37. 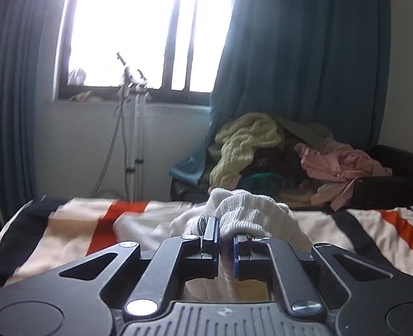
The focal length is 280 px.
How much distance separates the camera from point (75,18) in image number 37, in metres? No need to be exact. approximately 1.6 m
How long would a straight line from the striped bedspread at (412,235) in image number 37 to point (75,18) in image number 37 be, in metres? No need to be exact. approximately 2.2 m
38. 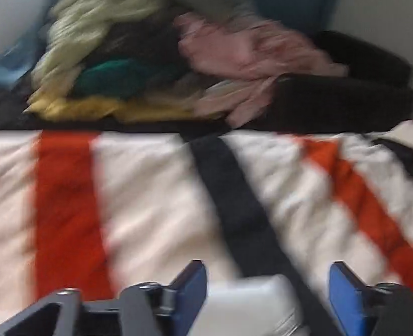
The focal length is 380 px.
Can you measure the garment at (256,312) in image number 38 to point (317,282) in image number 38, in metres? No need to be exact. approximately 0.1 m
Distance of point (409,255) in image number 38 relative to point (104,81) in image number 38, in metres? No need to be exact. approximately 0.9 m
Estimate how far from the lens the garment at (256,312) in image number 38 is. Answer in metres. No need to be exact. approximately 0.3 m
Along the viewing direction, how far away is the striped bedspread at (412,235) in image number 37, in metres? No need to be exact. approximately 0.7 m
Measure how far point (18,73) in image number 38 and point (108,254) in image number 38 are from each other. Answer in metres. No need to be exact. approximately 1.0 m
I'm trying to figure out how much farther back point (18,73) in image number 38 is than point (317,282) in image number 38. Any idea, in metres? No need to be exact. approximately 0.7 m
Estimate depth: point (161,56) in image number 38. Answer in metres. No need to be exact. approximately 1.1 m
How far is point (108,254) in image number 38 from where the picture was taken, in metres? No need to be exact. approximately 0.3 m
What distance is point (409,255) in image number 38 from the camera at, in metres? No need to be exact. approximately 0.4 m
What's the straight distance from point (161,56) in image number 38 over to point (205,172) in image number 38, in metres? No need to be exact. approximately 0.8 m
